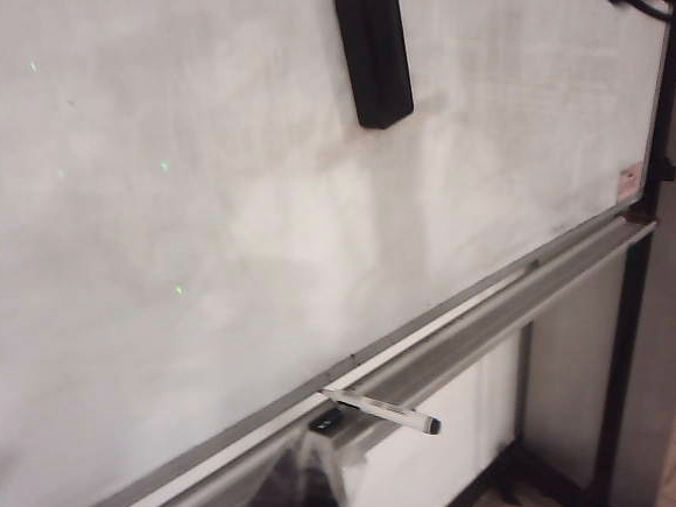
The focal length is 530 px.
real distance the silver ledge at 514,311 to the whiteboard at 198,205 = 47.2 cm.
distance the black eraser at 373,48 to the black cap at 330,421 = 35.0 cm.
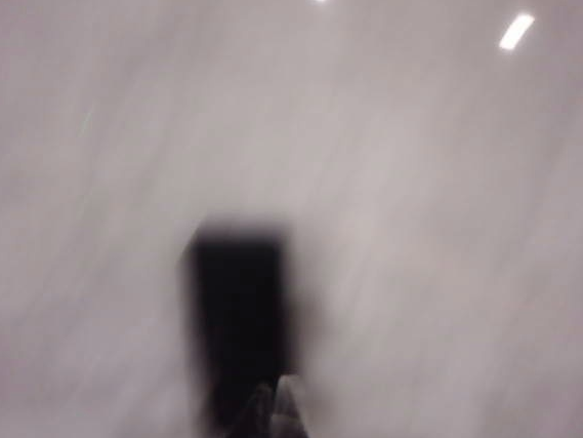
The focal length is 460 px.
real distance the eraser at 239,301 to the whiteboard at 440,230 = 11.5 cm.
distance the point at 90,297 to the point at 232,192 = 10.5 cm.
